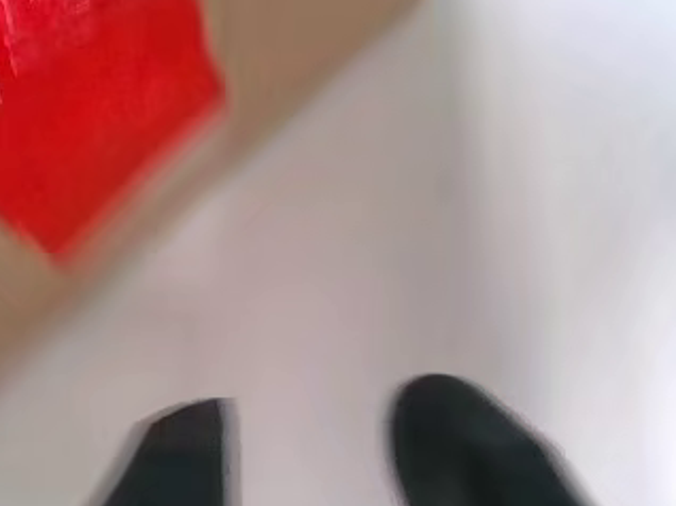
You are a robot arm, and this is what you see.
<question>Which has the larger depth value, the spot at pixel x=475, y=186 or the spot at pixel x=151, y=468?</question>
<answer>I'd go with the spot at pixel x=475, y=186.</answer>
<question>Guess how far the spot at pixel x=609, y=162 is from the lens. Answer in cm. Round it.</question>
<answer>Maybe 18 centimeters.</answer>
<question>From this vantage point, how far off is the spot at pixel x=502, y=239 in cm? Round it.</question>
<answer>The camera is 17 centimeters from the spot at pixel x=502, y=239.</answer>
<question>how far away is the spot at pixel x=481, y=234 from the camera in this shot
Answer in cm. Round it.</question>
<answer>Somewhere near 17 centimeters.</answer>
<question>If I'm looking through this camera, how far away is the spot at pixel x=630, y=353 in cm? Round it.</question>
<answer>Approximately 16 centimeters.</answer>
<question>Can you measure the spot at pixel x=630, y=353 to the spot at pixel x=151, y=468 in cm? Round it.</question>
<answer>11 centimeters or so.</answer>
